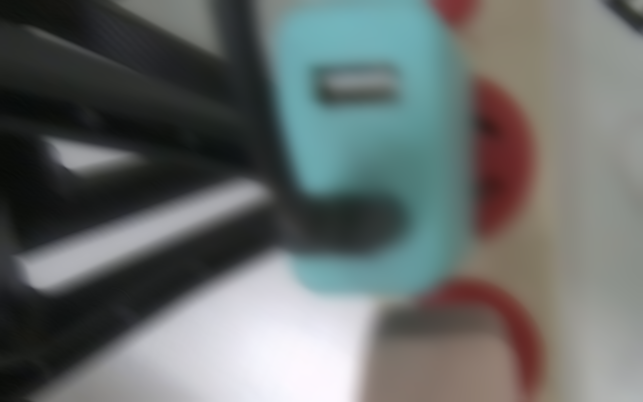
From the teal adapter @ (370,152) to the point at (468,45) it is 2.1 in.
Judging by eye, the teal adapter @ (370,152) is 3.1 in from the camera.
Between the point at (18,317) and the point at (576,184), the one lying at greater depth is the point at (576,184).
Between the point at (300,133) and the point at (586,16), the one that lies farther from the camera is the point at (586,16).
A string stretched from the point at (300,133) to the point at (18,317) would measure 2.2 in.
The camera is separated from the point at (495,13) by 4.6 in.
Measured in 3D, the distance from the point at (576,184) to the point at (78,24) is 4.7 in.
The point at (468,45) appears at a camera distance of 4.6 in.
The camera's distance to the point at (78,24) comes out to 4.6 in.
